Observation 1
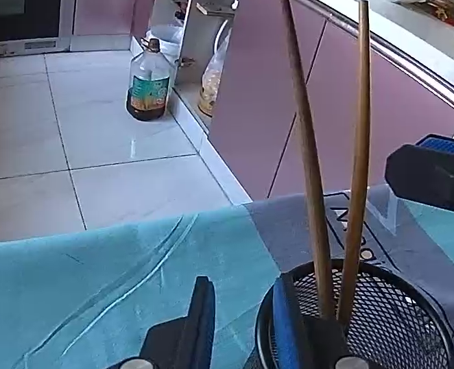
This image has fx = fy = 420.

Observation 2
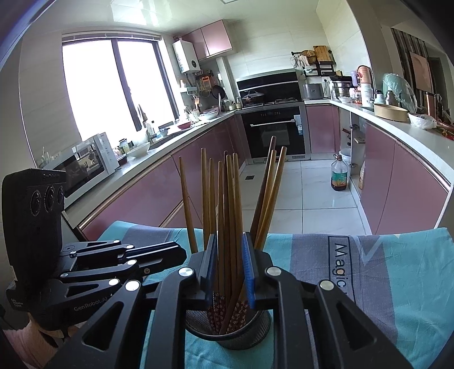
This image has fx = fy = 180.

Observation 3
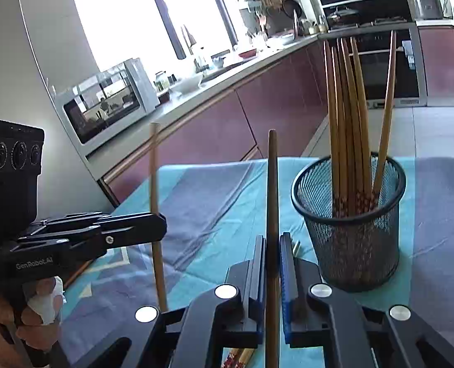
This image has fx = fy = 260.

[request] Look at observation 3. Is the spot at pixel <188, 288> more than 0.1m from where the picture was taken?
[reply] Yep
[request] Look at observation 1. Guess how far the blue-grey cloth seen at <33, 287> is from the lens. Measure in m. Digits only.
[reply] 0.23
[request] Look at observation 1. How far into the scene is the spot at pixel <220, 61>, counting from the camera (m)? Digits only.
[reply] 1.51
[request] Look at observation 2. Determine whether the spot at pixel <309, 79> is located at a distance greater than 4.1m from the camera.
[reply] Nope
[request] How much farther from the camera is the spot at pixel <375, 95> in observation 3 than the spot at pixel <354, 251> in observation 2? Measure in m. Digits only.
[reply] 1.67
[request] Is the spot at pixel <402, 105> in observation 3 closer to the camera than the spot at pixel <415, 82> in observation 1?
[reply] Nope
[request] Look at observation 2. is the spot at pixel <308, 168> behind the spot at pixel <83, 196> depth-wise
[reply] Yep
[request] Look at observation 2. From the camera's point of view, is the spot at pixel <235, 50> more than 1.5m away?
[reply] Yep
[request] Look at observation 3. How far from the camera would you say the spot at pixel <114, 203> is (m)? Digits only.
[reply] 0.69
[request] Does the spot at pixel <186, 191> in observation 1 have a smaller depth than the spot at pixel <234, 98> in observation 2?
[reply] Yep
